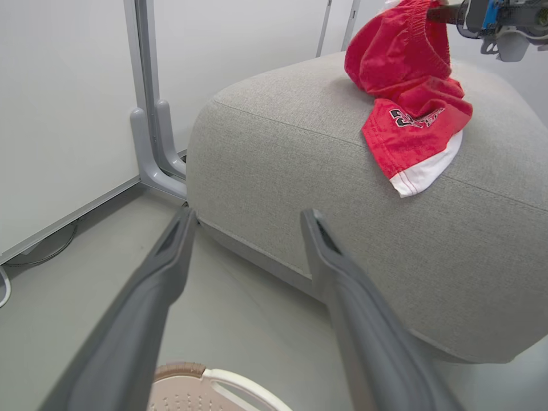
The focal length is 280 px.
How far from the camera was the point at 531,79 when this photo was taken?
1.07 metres

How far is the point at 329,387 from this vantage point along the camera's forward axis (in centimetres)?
43.5

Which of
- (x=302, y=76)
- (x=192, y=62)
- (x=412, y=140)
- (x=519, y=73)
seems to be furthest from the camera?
(x=519, y=73)

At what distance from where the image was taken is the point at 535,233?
281 mm

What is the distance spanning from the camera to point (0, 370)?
37.4cm

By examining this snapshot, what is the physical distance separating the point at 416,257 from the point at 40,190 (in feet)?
1.97

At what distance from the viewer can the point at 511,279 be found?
298mm

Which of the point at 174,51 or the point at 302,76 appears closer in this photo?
the point at 302,76

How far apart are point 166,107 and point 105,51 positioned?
0.20 meters

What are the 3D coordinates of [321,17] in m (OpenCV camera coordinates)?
(0.227, -0.905, 1.316)

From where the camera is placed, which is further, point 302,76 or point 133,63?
point 133,63

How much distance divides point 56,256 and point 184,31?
573 mm

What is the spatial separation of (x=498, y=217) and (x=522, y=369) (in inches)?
15.39

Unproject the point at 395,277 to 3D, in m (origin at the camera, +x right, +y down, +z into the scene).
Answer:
(0.151, 0.091, 0.361)

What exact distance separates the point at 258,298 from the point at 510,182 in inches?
16.56

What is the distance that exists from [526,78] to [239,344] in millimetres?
1402

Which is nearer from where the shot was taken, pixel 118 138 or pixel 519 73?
pixel 118 138

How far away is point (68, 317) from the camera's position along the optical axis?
1.495 ft

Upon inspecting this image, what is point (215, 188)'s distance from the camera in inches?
18.00

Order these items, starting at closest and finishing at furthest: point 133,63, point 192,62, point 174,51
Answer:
point 133,63 < point 174,51 < point 192,62

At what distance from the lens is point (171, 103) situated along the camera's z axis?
67.8 cm

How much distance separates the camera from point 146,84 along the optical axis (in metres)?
0.61

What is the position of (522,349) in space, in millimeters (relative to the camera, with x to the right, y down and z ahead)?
(301, 174, 344)
